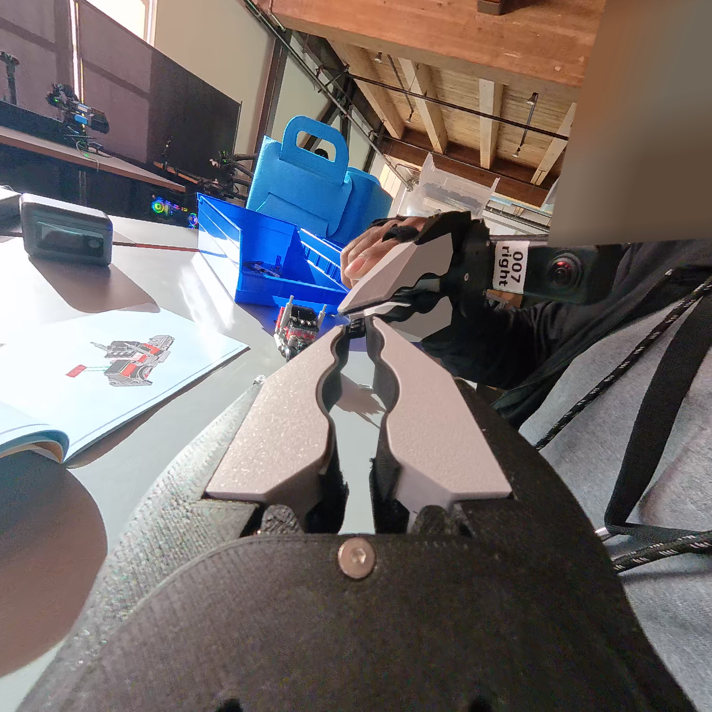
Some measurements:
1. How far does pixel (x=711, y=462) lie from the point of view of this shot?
It's 143 millimeters away.
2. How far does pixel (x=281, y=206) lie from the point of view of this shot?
It's 772 millimeters away.
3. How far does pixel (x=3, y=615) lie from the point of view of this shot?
It's 108 millimeters away.
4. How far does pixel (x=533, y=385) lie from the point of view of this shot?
It's 335 millimeters away.
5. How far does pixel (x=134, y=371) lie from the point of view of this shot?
It's 238 millimeters away.
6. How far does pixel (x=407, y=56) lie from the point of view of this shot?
It's 3419 millimeters away.
